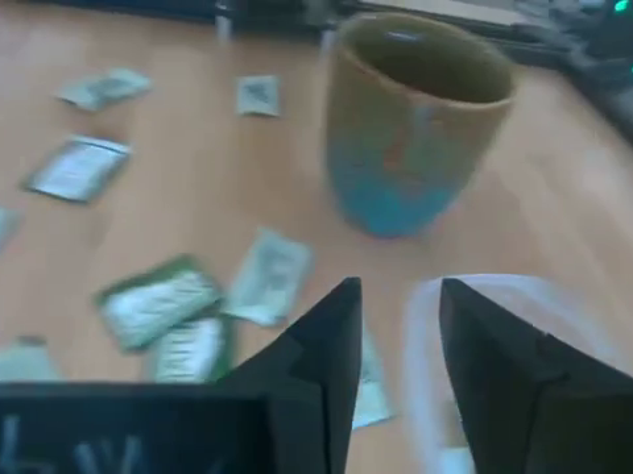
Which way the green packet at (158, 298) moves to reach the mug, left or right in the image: right.
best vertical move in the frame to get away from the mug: down
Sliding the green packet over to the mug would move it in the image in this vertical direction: up.
